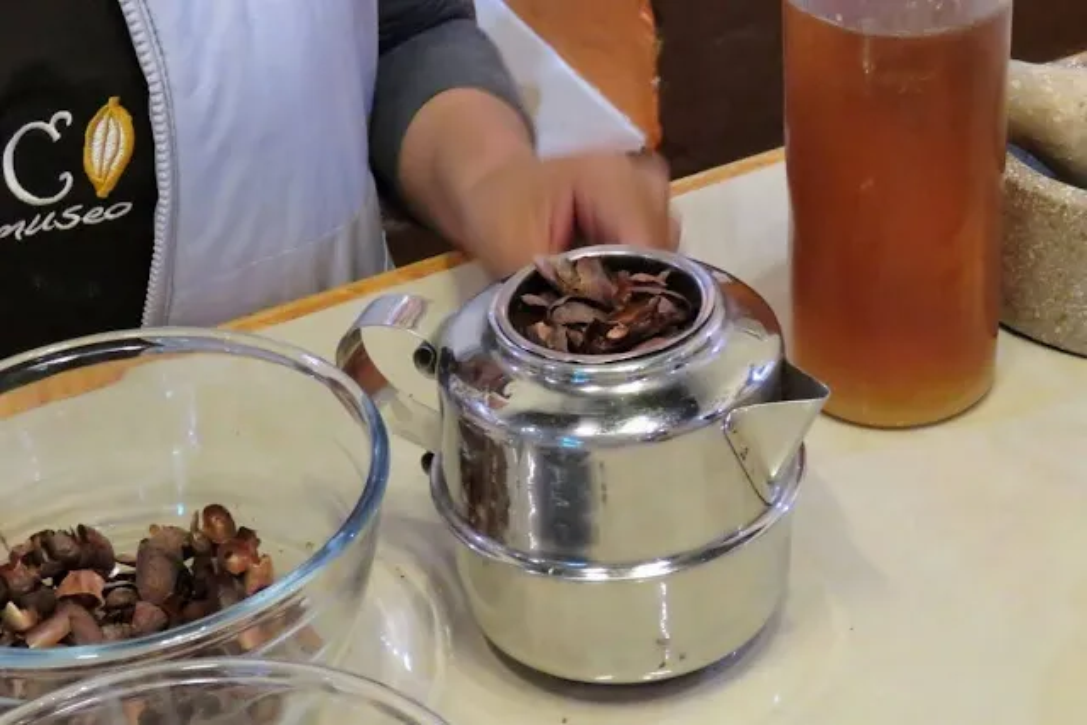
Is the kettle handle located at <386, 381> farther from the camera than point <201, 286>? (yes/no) no
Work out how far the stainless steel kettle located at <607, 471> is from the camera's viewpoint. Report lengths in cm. 77.3 centimeters
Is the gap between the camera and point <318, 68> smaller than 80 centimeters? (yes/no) no
